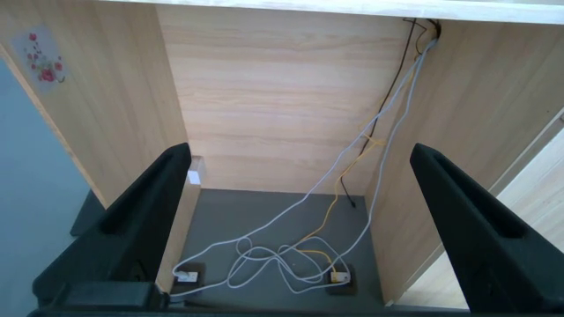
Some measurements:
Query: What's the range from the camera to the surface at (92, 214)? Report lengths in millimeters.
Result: Close to 1208 millimeters.
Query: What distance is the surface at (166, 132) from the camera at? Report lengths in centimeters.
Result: That's 87.0 centimeters.
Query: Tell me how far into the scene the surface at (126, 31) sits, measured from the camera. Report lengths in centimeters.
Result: 64.3 centimeters, roughly.
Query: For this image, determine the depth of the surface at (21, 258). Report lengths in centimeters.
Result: About 108.5 centimeters.
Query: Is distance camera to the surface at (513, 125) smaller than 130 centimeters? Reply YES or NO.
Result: YES
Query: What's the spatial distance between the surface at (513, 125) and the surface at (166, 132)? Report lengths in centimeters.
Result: That's roughly 81.7 centimeters.
